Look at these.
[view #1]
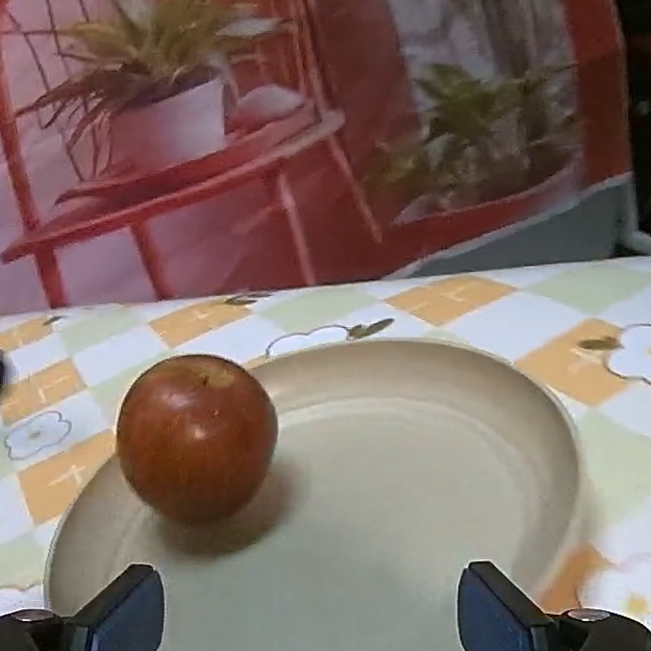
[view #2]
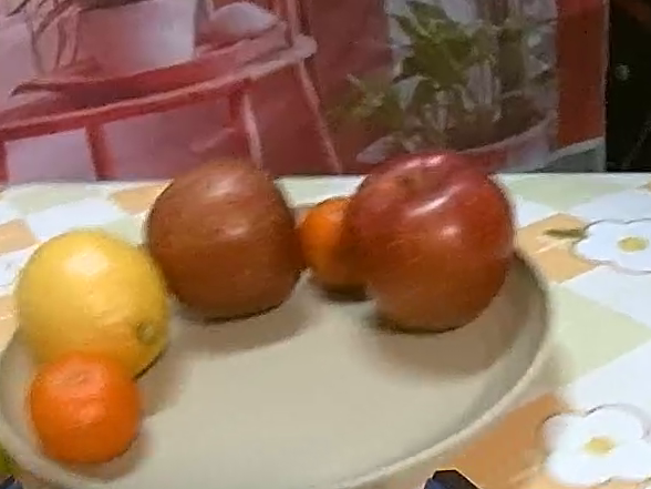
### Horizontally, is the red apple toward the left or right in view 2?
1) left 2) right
2)

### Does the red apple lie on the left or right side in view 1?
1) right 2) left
2)

